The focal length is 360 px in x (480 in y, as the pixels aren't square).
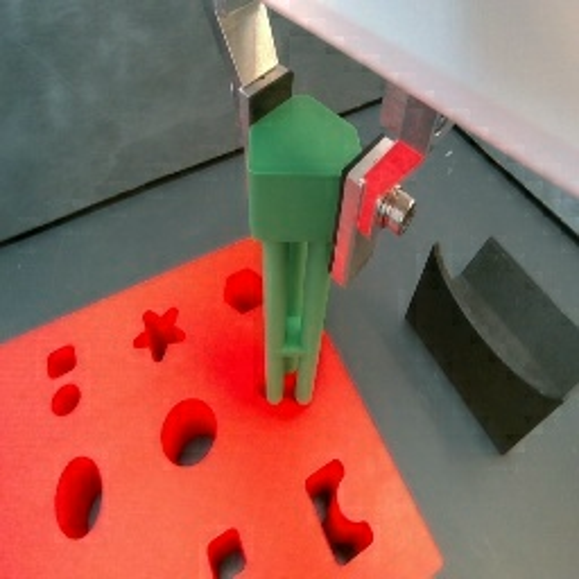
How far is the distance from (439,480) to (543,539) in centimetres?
7.4

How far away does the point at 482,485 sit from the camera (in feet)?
0.887

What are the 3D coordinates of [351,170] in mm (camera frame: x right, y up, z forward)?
(23, 30, 116)

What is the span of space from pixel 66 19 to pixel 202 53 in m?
0.140

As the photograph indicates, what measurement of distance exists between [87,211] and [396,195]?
1.258 feet

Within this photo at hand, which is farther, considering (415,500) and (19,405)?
(415,500)

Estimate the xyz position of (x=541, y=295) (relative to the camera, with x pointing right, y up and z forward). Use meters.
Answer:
(0.235, -0.002, 0.318)

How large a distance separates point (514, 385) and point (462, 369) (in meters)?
0.045

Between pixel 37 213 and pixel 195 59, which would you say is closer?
pixel 37 213

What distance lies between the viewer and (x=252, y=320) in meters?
0.275

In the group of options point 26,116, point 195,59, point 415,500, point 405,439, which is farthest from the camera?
point 195,59

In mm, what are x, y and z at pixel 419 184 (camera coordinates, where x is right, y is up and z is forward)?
(171, 101, 441)

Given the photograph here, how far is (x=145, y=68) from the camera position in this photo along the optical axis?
1.301 feet

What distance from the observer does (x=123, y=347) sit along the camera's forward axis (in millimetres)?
259

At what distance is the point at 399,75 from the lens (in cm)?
7.1

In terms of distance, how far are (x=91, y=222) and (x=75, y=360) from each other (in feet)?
0.535

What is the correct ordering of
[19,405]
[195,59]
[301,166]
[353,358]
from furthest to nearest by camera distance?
[195,59], [353,358], [19,405], [301,166]

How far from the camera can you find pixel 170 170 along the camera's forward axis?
419mm

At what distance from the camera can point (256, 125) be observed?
13.8 centimetres

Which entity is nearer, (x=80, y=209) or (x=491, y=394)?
(x=491, y=394)

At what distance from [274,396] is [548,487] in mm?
223

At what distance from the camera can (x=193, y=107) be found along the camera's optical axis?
0.421 meters

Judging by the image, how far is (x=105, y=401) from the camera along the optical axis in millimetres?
239
